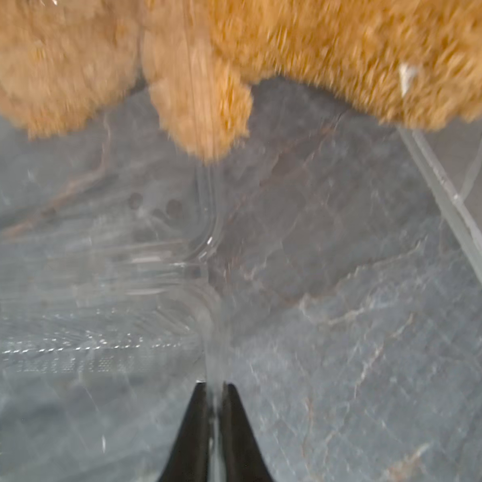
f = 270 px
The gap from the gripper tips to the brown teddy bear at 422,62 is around 6.5 in.
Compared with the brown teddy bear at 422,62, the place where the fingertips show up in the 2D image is lower.
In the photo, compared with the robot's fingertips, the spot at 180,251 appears higher.
